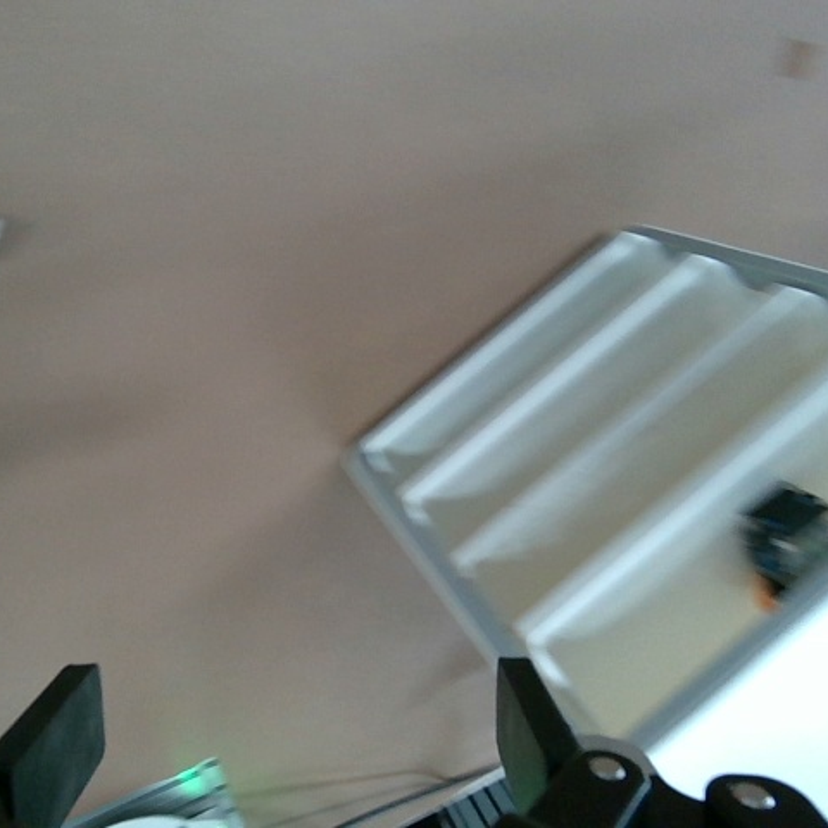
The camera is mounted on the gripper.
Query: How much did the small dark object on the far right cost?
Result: I can't tell its price from a photo.
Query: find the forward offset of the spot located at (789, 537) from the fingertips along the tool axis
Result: Around 5.7 inches to go.
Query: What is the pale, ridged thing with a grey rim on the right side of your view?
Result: A tray with ridged compartments
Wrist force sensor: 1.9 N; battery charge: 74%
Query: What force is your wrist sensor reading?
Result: My wrist force sensor is reading 1.9 N.
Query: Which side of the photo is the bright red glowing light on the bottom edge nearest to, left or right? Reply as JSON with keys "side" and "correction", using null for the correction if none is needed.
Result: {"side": "left", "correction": "The glowing light is green, not red."}
